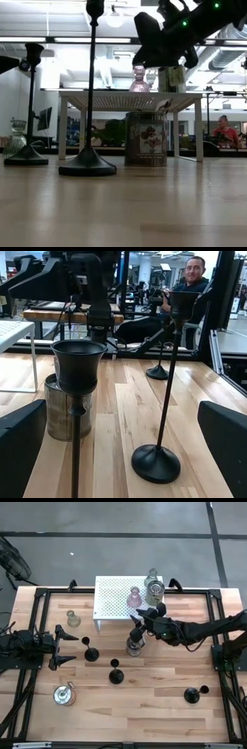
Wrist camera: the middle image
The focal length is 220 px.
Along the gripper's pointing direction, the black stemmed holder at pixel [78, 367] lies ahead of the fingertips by 0.9 in.
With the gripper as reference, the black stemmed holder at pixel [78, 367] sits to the left.
